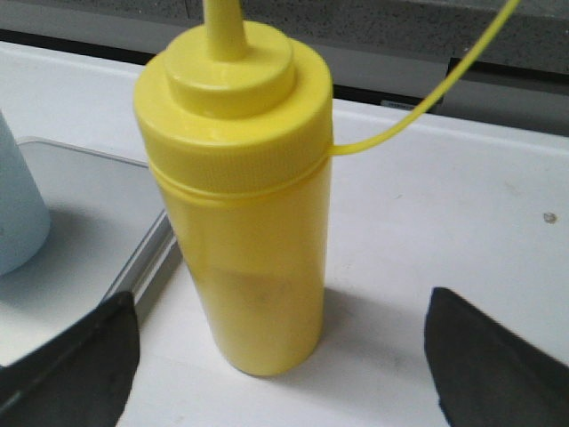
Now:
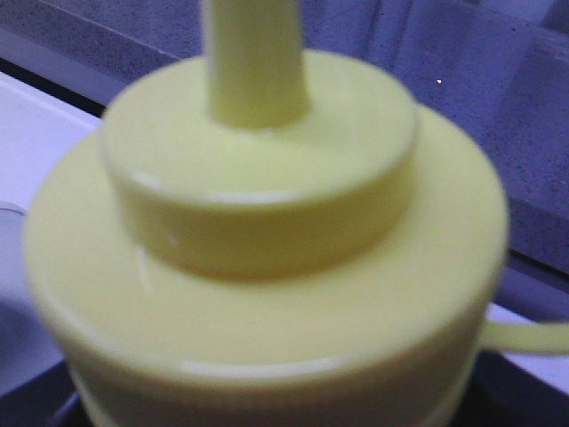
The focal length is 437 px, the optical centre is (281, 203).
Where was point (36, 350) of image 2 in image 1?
[86, 235]
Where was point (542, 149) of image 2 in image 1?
out of view
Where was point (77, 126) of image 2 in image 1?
[70, 68]
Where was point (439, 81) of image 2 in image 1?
out of view
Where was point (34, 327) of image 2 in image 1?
[79, 221]
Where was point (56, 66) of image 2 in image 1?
[33, 16]
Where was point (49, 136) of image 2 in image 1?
[48, 83]
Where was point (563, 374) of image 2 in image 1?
[560, 167]
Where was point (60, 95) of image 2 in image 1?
[47, 45]
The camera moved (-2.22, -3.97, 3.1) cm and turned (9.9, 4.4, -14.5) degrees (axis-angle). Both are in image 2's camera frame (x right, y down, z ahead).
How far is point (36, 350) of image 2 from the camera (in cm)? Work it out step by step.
Match in image 1: (86, 235)
Lens distortion: small
Corrected for the turn = (86, 235) rotated by (-9.9, -4.4, 14.5) degrees = (29, 257)
Disparity in y = 257 − 350 = -93 px
Pixels from centre = 257 − 203 = 54 px
Depth = (focal length × move down − pixels from centre × move ahead) / disparity = (437 × (-3.97) − 54 × 3.1) / (-93) = (-1734.89 − 167.4) / (-93) = -1902.29 / (-93) = 20.5 cm
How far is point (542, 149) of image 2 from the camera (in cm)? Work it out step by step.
Match in image 1: out of view, so can't triangulate
Depth by eye ≈ 36.3 cm
